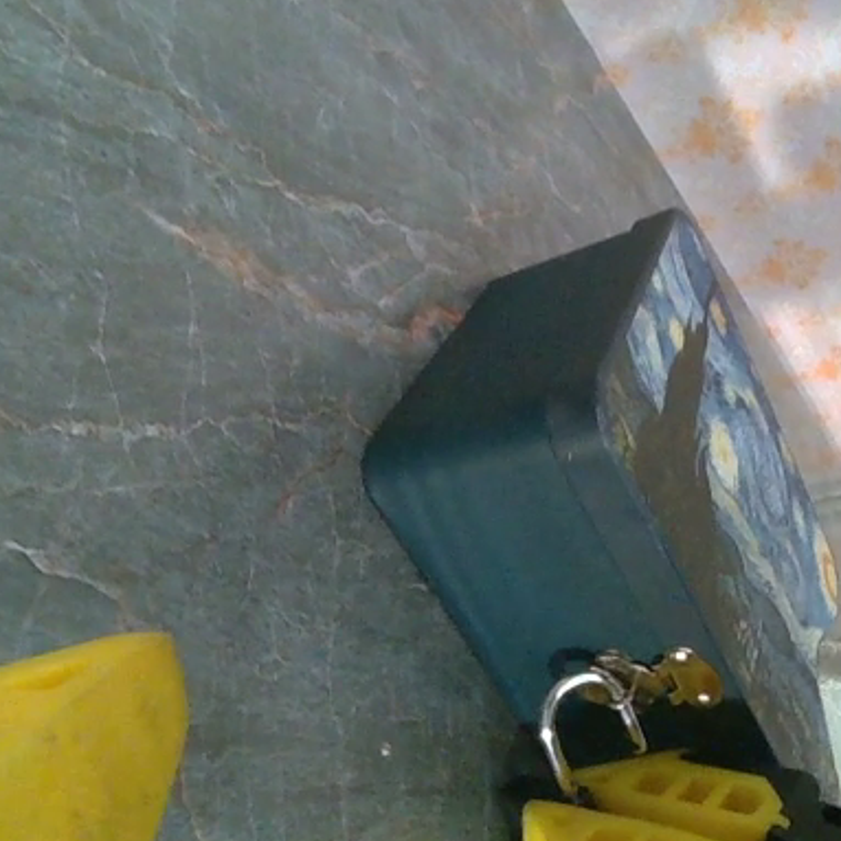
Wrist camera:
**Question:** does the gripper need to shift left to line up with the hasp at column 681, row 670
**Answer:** No.

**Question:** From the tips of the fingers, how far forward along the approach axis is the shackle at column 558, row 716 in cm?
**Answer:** 11.0 cm.

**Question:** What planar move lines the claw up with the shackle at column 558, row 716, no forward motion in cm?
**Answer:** Right by 0.2 cm; down by 13.4 cm.

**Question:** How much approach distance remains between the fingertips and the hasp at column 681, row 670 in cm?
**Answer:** 9.8 cm.

